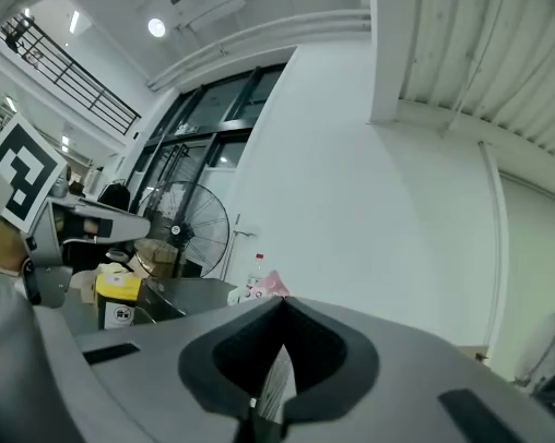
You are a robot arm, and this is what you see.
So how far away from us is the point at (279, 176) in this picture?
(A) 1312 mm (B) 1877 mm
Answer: (A) 1312 mm
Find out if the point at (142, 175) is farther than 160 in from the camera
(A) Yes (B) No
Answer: (B) No
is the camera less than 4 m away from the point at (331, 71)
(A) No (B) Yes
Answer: (B) Yes
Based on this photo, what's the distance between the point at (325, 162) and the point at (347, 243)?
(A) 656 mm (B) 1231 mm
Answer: (A) 656 mm
